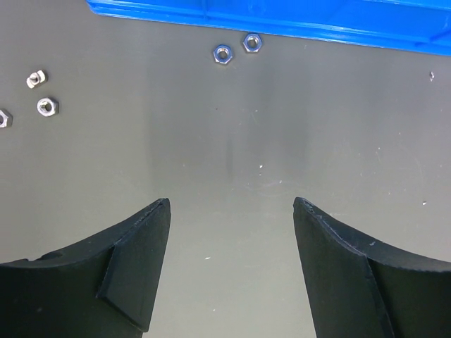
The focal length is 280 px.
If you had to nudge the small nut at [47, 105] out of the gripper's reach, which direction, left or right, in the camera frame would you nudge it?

left

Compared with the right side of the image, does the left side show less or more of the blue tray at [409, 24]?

less

